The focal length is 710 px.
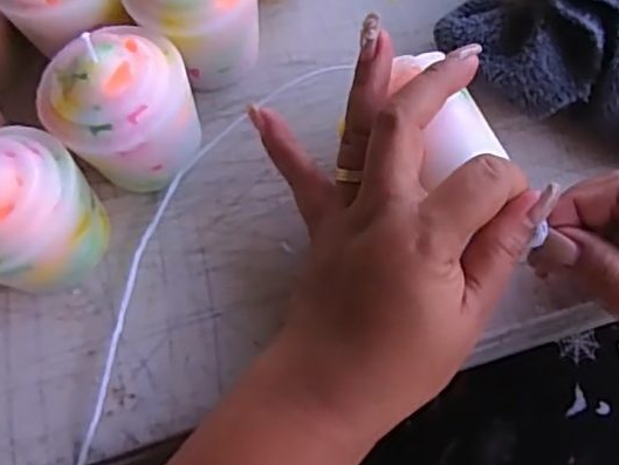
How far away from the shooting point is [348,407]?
0.255 meters

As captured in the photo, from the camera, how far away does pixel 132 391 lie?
0.311 m

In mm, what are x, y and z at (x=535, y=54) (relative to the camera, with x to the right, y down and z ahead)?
(105, -82, 312)

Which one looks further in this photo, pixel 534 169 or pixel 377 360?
pixel 534 169

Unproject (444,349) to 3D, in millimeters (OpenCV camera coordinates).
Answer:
(49, 41, 256)

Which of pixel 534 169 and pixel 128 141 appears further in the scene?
pixel 534 169

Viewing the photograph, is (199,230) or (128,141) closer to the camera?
(128,141)

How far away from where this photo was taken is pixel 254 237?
0.329 meters

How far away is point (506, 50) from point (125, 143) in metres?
0.176

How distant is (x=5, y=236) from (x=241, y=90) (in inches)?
5.16

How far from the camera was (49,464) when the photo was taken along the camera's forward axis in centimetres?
30.6

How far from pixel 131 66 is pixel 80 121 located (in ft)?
0.094

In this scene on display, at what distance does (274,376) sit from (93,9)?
0.559ft

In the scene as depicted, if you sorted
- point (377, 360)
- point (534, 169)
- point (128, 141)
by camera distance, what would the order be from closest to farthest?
point (377, 360) → point (128, 141) → point (534, 169)

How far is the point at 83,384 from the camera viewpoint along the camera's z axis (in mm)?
314

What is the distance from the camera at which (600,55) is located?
11.92 inches

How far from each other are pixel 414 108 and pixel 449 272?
61 mm

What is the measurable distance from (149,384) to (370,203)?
0.122 m

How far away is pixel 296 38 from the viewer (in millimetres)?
361

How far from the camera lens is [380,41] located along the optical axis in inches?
10.62

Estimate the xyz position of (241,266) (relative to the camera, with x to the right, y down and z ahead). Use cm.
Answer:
(-2.9, 1.4, 32.4)

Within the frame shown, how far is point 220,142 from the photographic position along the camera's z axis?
0.343 meters

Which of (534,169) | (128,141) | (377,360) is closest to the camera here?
(377,360)
